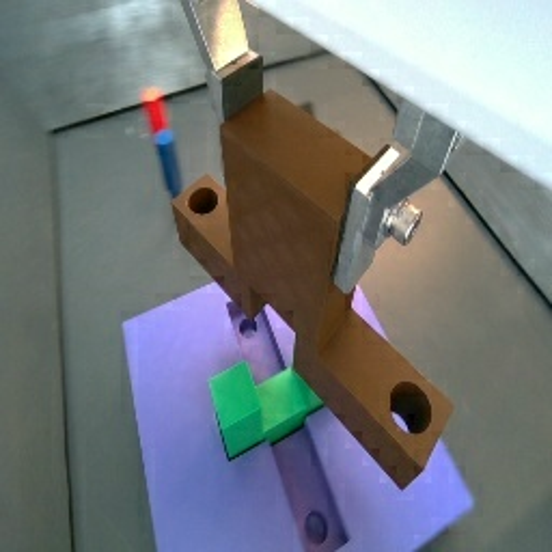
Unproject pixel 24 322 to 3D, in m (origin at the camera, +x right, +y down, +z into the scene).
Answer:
(-0.254, 0.034, 0.347)

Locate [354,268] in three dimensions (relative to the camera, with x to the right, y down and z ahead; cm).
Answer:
(3.4, -0.3, 13.7)

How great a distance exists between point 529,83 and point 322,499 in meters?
0.27

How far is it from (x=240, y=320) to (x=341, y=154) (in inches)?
9.00

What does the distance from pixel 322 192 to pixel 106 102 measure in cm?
54.9

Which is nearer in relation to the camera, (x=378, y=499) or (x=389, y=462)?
(x=389, y=462)

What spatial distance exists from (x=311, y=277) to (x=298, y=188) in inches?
1.30

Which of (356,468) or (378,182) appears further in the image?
(356,468)

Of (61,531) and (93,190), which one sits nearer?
(61,531)

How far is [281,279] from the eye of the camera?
172 millimetres

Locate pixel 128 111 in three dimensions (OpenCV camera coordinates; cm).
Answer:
(-23.9, -21.3, 56.8)

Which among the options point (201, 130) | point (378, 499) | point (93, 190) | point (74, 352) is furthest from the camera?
point (201, 130)

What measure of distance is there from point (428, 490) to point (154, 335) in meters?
0.25

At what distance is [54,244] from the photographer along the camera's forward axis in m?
0.43

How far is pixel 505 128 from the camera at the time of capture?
6.0 centimetres

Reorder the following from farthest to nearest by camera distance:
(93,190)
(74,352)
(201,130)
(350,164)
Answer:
(201,130), (93,190), (74,352), (350,164)

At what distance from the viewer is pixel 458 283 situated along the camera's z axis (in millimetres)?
410

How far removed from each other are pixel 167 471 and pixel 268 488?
0.264ft

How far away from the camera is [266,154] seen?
141 mm

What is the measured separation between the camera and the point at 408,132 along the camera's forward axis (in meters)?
0.10

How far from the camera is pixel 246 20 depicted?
597 mm

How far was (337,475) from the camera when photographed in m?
0.27

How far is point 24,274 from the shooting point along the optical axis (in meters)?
0.37
